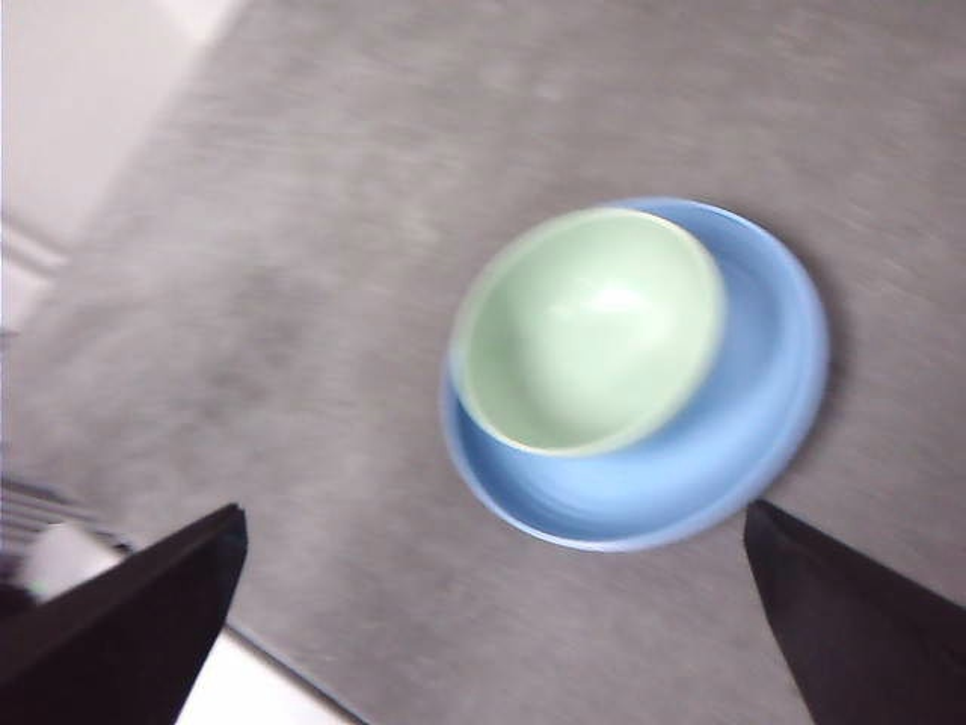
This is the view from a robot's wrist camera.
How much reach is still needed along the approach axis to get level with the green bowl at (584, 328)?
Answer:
27 centimetres ahead.
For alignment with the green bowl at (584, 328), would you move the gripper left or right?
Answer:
The green bowl at (584, 328)? right.
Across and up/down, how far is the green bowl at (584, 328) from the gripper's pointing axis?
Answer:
Move the gripper 5 centimetres right and 5 centimetres down.
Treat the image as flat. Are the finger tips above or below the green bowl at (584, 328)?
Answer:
In the image, the finger tips are below the green bowl at (584, 328).
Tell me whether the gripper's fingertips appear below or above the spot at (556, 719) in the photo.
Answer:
The gripper's fingertips appear above the spot at (556, 719) in the photo.
